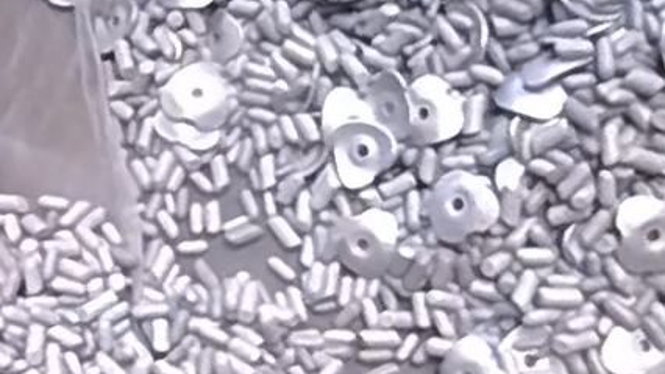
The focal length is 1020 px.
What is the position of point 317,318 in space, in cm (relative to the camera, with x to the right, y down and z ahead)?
(-0.8, 6.9, 53.6)

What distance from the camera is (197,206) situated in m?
0.556

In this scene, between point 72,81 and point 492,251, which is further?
point 72,81

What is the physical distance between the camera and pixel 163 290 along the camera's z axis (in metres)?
0.530

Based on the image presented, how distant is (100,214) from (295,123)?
0.383ft

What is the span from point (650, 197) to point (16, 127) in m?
0.333

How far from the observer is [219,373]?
0.507 metres

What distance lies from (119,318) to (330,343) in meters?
0.110

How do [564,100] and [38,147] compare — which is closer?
[564,100]

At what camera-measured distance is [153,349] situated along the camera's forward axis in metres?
0.511

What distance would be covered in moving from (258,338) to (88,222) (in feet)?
0.367

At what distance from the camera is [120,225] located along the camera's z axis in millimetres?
541

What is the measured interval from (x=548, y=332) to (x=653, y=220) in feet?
0.239

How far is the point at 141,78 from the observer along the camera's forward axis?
0.569 metres

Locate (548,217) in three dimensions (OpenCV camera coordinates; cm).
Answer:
(10.5, 1.5, 50.8)

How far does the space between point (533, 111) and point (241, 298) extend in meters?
0.173

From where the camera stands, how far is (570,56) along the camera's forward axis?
495mm

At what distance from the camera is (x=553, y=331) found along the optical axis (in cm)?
50.3

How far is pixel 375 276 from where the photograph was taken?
0.539m

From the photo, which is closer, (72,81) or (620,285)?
(620,285)

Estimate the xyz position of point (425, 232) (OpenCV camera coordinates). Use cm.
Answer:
(4.8, 2.4, 53.2)
